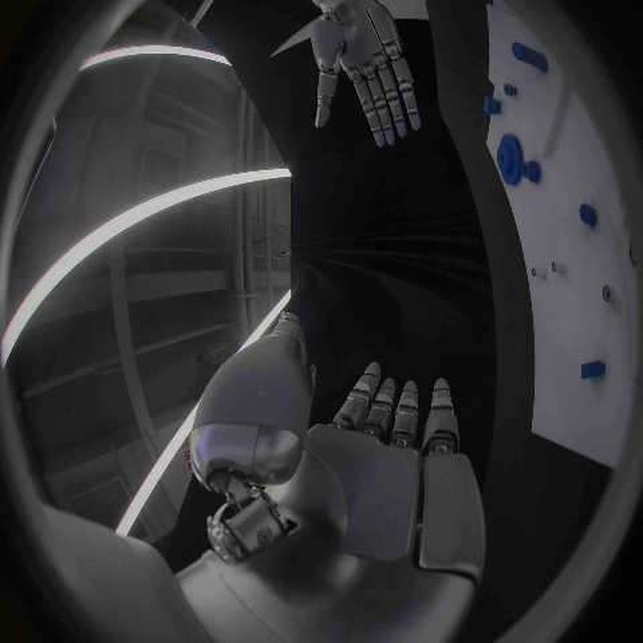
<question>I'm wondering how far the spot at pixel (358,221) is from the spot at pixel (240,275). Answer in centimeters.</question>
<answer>That's roughly 140.9 cm.</answer>
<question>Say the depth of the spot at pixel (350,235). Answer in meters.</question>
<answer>Its depth is about 1.085 m.</answer>
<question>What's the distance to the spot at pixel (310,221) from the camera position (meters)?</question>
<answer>Close to 1.275 m.</answer>
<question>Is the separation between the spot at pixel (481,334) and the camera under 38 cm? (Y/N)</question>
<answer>N.</answer>
